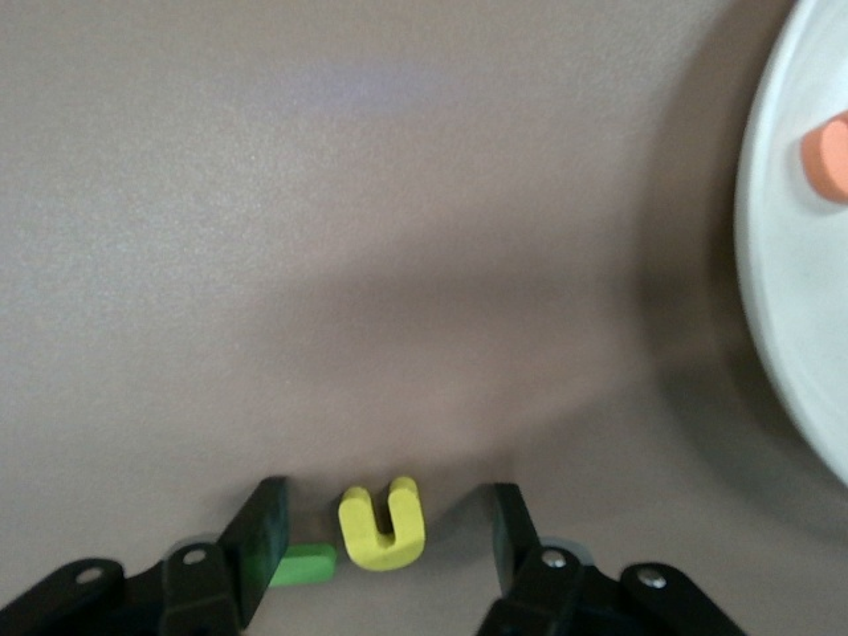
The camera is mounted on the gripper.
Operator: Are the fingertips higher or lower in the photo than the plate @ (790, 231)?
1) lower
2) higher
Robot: 1
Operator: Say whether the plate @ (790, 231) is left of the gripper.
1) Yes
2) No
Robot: 2
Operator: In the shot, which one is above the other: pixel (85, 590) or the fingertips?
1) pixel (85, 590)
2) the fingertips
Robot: 2
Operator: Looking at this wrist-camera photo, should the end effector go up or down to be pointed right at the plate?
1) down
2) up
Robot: 2
